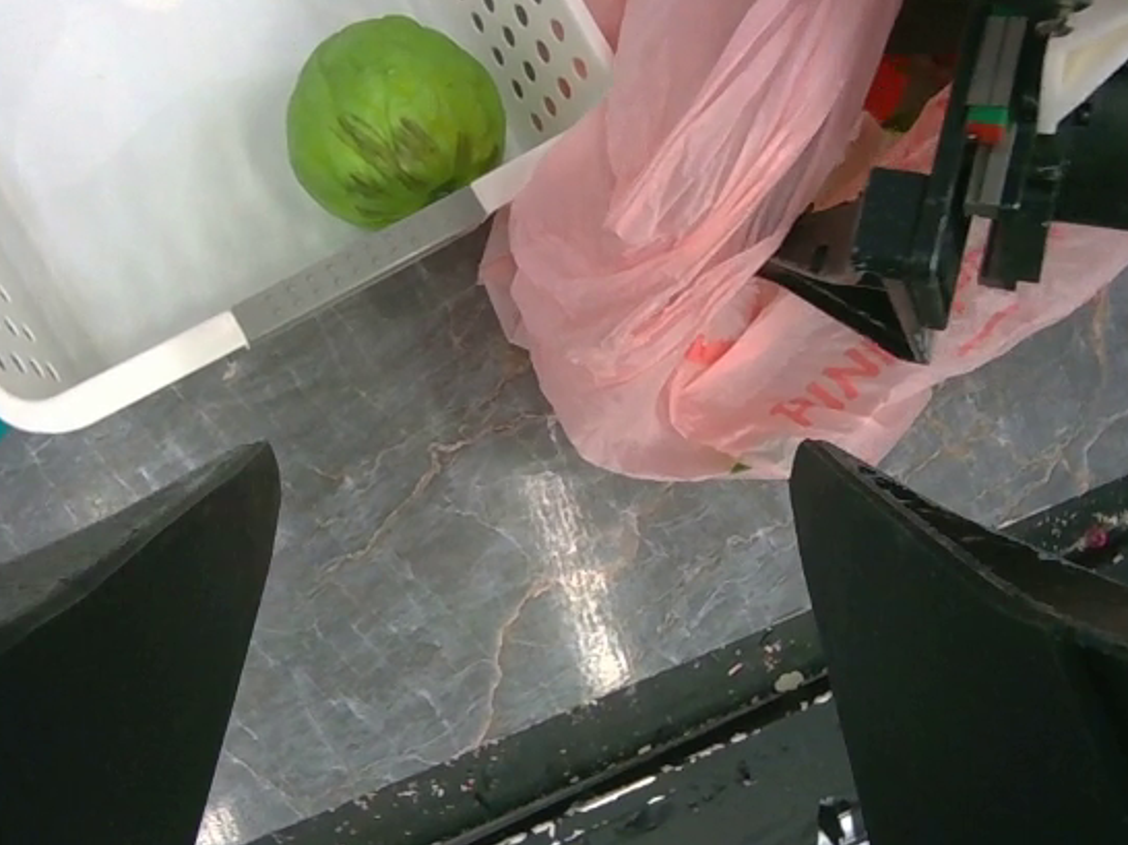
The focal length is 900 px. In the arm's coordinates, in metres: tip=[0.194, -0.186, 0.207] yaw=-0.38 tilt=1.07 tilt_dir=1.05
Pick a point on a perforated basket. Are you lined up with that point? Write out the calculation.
Perforated basket: pixel (40, 21)
Where the gripper would land if lowered straight down: (401, 489)
Gap right in the picture ≈ -0.135 m
Gap up in the picture ≈ 0.163 m
Picture right, in the arm's axes = (cos(yaw), sin(yaw)) = (cos(-0.38), sin(-0.38)) = (0.929, -0.371)
Picture up, in the arm's axes = (-sin(yaw), cos(yaw)) = (0.371, 0.929)
Move = gap right * picture right + gap up * picture up = -0.135 * (0.929, -0.371) + 0.163 * (0.371, 0.929) = (-0.065, 0.202) m
New position = tip + move = (0.194, -0.186) + (-0.065, 0.202) = (0.129, 0.016) m
Length of the move = sqrt((-0.065)^2 + 0.202^2) = 0.212 m
Lined up (within 0.02 m)? 0.212 >= 0.02, so no
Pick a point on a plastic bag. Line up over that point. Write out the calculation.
Plastic bag: pixel (722, 393)
Where the gripper would land if lowered straight down: (401, 489)
Gap right in the picture ≈ 0.094 m
Gap up in the picture ≈ 0.029 m
Picture right, in the arm's axes = (cos(yaw), sin(yaw)) = (cos(-0.38), sin(-0.38)) = (0.929, -0.371)
Picture up, in the arm's axes = (-sin(yaw), cos(yaw)) = (0.371, 0.929)
Move = gap right * picture right + gap up * picture up = 0.094 * (0.929, -0.371) + 0.029 * (0.371, 0.929) = (0.098, -0.008) m
New position = tip + move = (0.194, -0.186) + (0.098, -0.008) = (0.292, -0.194) m
Length of the move = sqrt(0.098^2 + (-0.008)^2) = 0.098 m
Lined up already (within 0.02 m)? 0.098 >= 0.02, so no
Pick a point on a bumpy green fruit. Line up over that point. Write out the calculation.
Bumpy green fruit: pixel (393, 104)
Where the gripper would land if lowered straight down: (401, 489)
Gap right in the picture ≈ -0.015 m
Gap up in the picture ≈ 0.115 m
Picture right, in the arm's axes = (cos(yaw), sin(yaw)) = (cos(-0.38), sin(-0.38)) = (0.929, -0.371)
Picture up, in the arm's axes = (-sin(yaw), cos(yaw)) = (0.371, 0.929)
Move = gap right * picture right + gap up * picture up = -0.015 * (0.929, -0.371) + 0.115 * (0.371, 0.929) = (0.029, 0.112) m
New position = tip + move = (0.194, -0.186) + (0.029, 0.112) = (0.223, -0.074) m
Length of the move = sqrt(0.029^2 + 0.112^2) = 0.116 m
Lined up already (within 0.02 m)? 0.116 >= 0.02, so no
